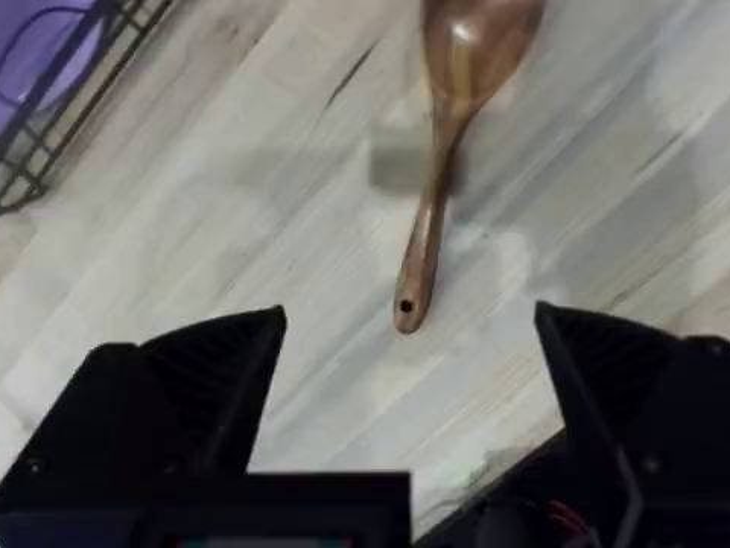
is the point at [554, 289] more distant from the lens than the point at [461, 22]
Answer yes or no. Yes
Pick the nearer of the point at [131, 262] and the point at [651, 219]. The point at [651, 219]
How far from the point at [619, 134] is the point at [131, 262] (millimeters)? 351 mm
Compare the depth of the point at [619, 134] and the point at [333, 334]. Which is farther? The point at [333, 334]
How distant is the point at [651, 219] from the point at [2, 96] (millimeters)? 416 mm
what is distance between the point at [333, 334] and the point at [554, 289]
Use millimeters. 159 mm
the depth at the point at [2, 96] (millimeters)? 365 mm
